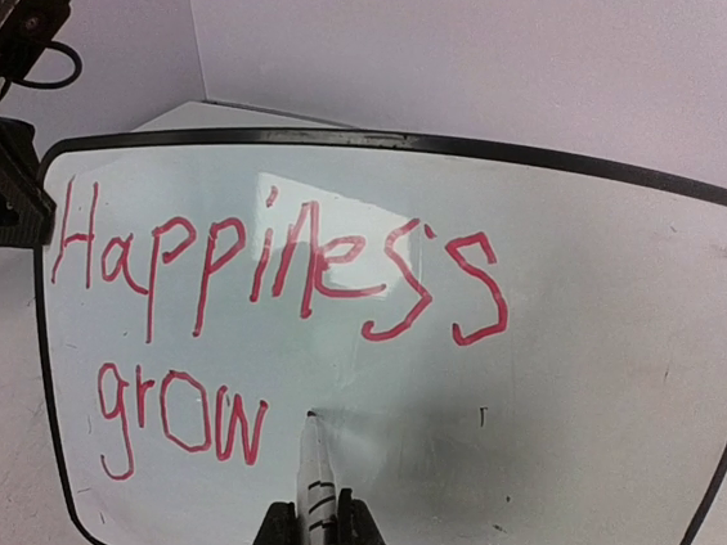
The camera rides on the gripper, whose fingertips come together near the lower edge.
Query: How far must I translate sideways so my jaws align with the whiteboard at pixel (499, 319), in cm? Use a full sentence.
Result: The lateral shift required before the jaws line up with the whiteboard is 5.3 centimeters right.
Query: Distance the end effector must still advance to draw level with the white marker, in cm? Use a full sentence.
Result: Projected onto the approach axis, the distance from the fingertips to the white marker comes to 0.8 centimeters.
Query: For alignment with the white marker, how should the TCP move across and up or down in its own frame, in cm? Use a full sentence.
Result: Before approaching the white marker, the arm must first move 0.2 centimeters left and 0.3 centimeters up.
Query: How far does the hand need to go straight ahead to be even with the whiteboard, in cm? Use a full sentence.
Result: The approach-axis offset between the TCP and the whiteboard is 4.8 centimeters.
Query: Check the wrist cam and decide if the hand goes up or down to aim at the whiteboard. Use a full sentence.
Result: To line up on the whiteboard, the camera view shows the gripper should go up.
